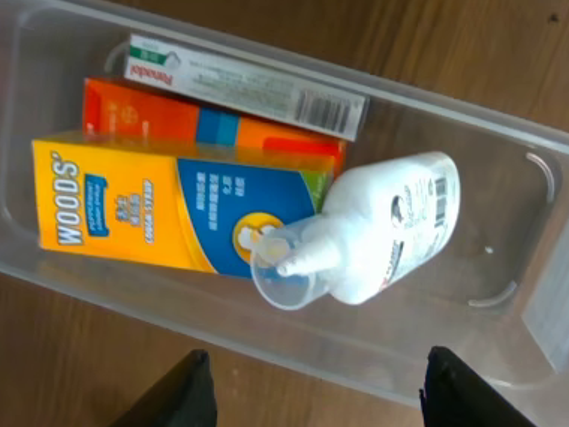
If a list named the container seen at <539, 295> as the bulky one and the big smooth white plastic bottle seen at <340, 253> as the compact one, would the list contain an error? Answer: no
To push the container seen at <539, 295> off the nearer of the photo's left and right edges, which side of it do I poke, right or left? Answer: left
